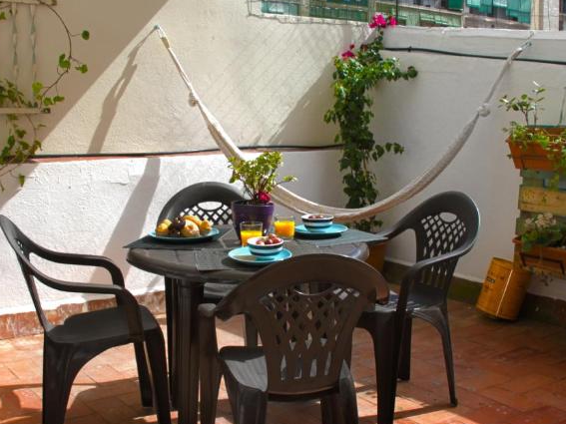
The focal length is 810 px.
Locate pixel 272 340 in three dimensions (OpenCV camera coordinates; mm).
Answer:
(-31, 357, 2241)

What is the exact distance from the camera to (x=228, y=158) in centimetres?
403

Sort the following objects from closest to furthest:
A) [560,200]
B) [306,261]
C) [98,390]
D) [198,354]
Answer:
[306,261], [198,354], [98,390], [560,200]

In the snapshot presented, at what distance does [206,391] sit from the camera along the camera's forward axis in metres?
2.58

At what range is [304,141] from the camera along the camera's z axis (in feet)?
17.1

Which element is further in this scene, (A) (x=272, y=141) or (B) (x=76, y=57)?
(A) (x=272, y=141)

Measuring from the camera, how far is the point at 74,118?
167 inches

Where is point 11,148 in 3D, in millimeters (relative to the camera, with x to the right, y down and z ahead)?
(-1350, -318, 3990)

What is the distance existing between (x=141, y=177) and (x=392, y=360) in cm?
204

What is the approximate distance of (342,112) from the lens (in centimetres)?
508

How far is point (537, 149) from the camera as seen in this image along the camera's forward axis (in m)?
4.01

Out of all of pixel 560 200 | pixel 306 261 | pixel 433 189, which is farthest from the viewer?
pixel 433 189

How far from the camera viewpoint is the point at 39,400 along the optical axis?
3.26 metres

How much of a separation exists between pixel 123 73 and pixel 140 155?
0.46m

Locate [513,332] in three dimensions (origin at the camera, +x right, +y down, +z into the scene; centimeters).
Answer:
(120, 63, 422)

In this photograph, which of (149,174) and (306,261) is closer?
(306,261)

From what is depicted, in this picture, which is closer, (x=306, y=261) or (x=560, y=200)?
(x=306, y=261)

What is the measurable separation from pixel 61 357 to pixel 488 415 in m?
1.63

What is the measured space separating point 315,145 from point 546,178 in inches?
63.8

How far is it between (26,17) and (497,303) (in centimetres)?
286

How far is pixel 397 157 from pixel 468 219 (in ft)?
6.09

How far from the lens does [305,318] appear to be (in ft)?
7.44

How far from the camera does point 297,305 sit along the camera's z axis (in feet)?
7.37
